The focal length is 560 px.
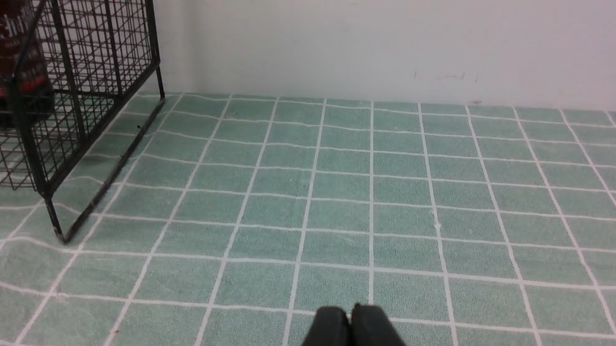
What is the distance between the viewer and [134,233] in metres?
0.408

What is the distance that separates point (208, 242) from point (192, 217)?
33mm

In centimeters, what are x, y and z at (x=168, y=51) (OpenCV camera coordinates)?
(-14.2, -12.4, 59.1)

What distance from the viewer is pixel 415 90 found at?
1.939ft

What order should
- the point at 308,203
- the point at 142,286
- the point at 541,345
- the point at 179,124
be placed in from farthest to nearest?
1. the point at 179,124
2. the point at 308,203
3. the point at 142,286
4. the point at 541,345

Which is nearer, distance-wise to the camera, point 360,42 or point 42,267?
point 42,267

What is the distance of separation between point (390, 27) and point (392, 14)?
1.3cm

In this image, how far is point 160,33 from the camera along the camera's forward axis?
1.904 ft

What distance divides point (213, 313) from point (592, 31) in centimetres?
44.4

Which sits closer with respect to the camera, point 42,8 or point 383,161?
point 42,8

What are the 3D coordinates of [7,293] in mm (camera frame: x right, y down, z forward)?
(-187, 75, 357)

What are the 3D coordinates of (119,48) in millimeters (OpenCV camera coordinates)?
(-174, -115, 537)

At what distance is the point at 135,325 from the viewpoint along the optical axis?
0.334 m

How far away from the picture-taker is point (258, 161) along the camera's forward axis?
1.625 ft

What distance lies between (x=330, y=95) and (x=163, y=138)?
182 millimetres

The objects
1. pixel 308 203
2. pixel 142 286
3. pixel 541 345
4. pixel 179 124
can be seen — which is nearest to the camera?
pixel 541 345

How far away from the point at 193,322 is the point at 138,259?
0.242 feet

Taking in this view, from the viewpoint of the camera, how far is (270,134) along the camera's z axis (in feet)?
1.767

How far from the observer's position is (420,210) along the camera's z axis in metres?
0.434

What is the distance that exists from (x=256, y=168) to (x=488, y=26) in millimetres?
265

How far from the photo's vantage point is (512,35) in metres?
0.549

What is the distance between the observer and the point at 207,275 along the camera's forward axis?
37.0 centimetres

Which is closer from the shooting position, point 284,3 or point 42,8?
point 42,8
